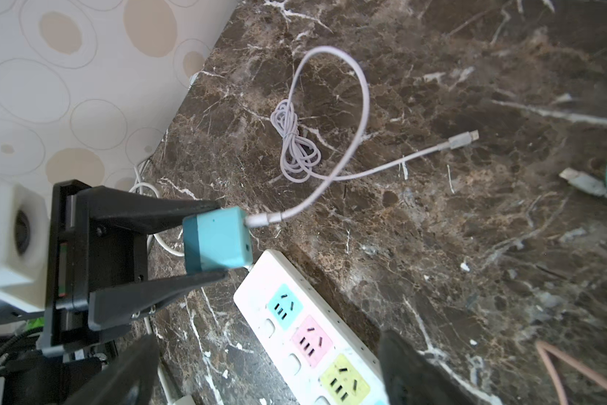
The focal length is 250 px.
[request] What is the distance between the camera and the teal plug near (216, 232)? Measure in centimetres. No need to be exact. Digits only.
[reply] 17
[request] What's the depth of the white power strip near (328, 367) in this frame? Measure in centimetres. No need to be exact. Digits only.
[reply] 23
[request] In the real world, how wide is the teal plug near (216, 232)? Measure in centimetres. No need to be exact. Digits only.
[reply] 5
